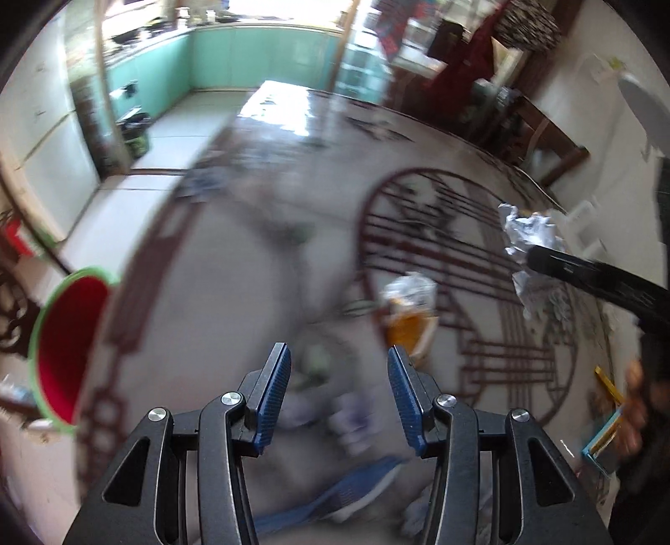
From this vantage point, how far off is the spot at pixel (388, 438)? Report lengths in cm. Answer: 18.7 cm
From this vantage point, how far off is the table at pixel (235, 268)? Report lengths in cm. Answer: 23.0 cm
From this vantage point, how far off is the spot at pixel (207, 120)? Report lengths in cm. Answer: 156.7 cm
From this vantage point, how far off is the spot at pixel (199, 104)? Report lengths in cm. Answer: 169.7 cm
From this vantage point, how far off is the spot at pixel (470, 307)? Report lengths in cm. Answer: 27.1 cm
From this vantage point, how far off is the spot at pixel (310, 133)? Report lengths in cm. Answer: 36.7 cm
